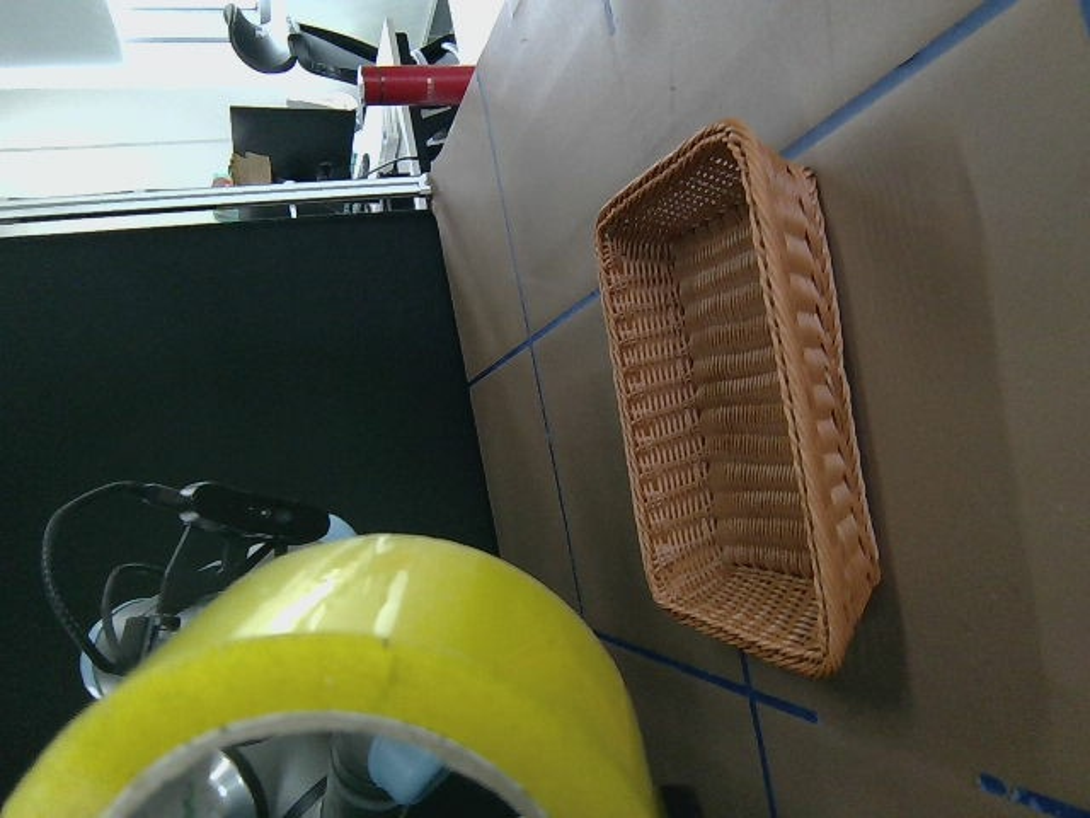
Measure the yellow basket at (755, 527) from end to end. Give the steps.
Actual size ~ 34.3 cm
Endpoints: (692, 139), (776, 664)
Size in pixels = sqrt((776 - 692)**2 + (664 - 139)**2) = 532 px
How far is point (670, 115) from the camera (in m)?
0.653
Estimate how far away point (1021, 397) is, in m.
0.384
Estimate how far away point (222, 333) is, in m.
1.340
